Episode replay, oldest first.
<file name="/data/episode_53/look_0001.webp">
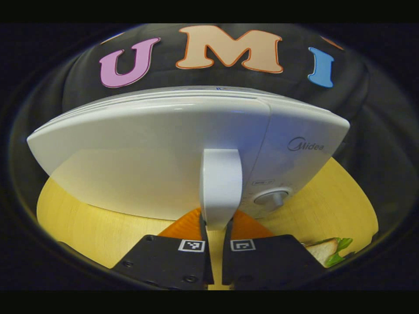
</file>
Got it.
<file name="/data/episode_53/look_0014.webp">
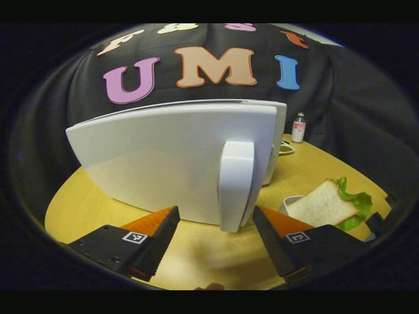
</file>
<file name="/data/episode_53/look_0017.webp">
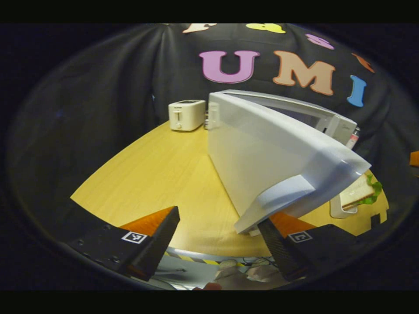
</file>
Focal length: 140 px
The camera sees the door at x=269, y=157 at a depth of 5.4 inches.
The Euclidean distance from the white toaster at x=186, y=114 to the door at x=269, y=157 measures 19.8 inches.
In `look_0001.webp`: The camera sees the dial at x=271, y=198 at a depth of 5.1 inches.
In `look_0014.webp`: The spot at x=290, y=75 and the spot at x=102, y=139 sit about 29.9 inches from each other.
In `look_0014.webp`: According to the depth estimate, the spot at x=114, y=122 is 5.0 inches from the camera.
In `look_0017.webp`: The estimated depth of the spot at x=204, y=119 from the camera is 27.6 inches.
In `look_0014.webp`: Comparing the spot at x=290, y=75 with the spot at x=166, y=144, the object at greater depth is the spot at x=290, y=75.
